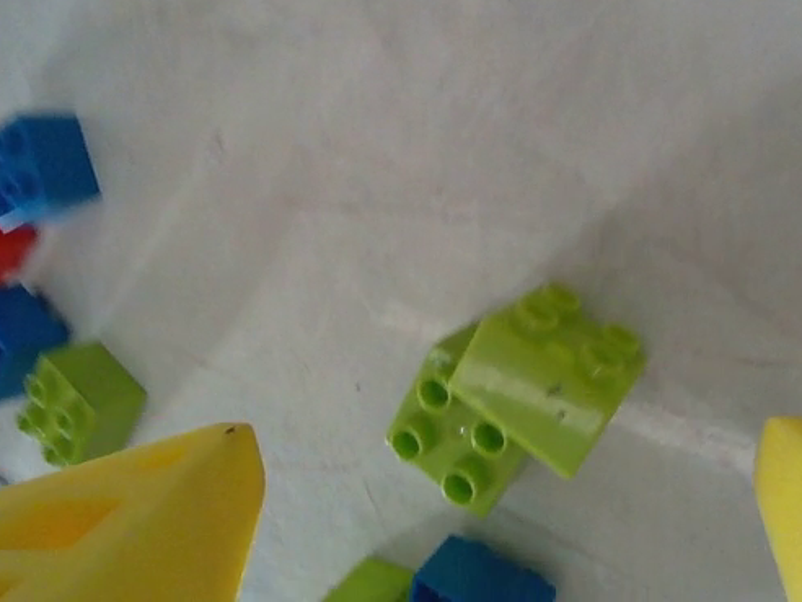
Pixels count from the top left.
From the camera's view, which side of the green lego at [82, 413] should I push, right or left, to slide it away from the green brick at [375, 576]? right
If each object's y is its pixel distance from the top edge of the image, which is nearer zero, the yellow-green lego at [436, 434] or the green brick at [375, 576]? the yellow-green lego
If x runs from the photo's left edge rightward, is the green brick at [375, 576]'s x minus the green lego at [82, 413]'s x positive? yes
If a printer prints this photo starting from its top edge, which of the green brick at [375, 576] or the yellow-green lego at [436, 434] gets printed first? the yellow-green lego
